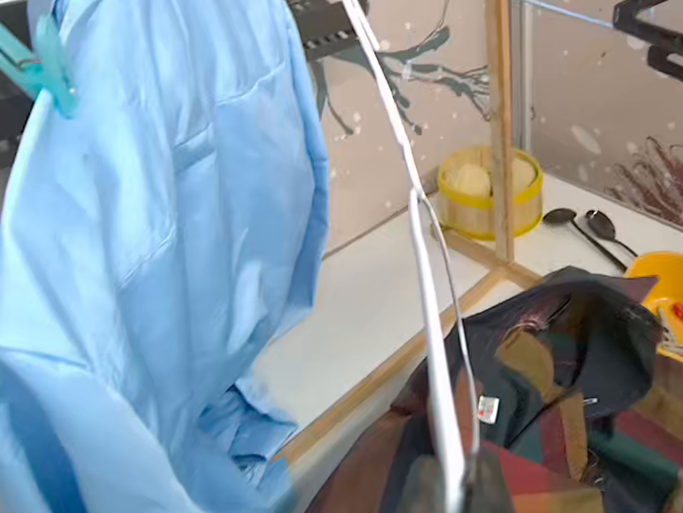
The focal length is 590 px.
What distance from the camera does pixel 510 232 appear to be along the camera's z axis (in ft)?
2.492

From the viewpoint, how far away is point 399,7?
0.882 metres

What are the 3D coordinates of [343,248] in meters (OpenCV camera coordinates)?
(0.009, -0.016, 0.922)

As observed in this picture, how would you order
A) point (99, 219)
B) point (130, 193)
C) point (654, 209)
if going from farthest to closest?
point (654, 209) > point (130, 193) > point (99, 219)

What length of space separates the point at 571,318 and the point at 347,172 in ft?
1.718

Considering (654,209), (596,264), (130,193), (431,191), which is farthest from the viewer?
(431,191)

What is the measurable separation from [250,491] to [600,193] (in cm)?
76.9

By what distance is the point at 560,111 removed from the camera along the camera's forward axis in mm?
996

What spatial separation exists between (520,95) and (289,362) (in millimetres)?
621

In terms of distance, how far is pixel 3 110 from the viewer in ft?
1.575

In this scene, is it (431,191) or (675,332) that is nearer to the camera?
(675,332)

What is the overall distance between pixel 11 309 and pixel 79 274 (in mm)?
35

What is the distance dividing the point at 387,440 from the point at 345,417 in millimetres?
219

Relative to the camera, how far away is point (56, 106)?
28.2 cm

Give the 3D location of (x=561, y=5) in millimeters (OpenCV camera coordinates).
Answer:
(362, -385, 888)

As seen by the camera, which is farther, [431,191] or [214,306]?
[431,191]

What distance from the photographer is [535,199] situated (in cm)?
86.1

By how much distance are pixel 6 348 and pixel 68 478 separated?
0.304 feet

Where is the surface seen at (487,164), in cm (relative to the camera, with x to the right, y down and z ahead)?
(24.3, -14.4, 94.8)

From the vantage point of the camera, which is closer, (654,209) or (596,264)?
(596,264)

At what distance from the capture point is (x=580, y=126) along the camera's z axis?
3.200 feet

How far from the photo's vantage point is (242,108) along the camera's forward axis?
0.479m

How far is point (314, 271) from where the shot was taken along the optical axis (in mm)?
661
